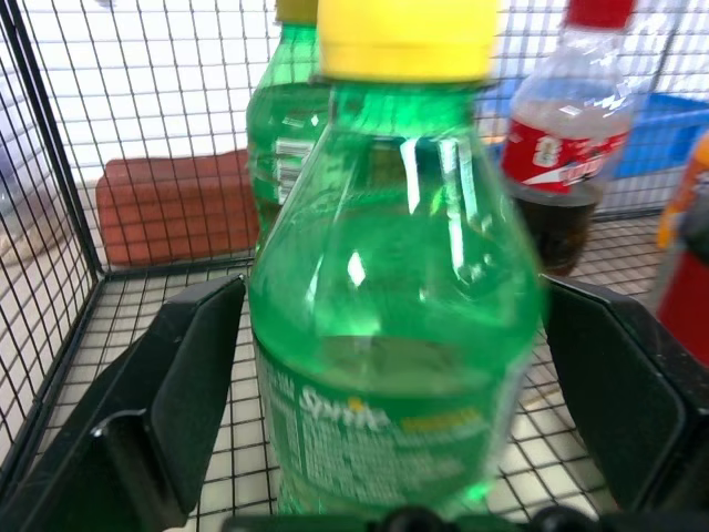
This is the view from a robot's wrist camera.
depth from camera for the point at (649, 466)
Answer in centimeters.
7 centimeters
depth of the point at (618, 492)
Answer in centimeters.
7 centimeters
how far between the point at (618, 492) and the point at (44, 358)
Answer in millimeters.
247 millimeters
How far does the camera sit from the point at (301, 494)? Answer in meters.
0.09 meters
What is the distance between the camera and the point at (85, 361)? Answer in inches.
8 inches
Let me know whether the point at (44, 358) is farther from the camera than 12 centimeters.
yes
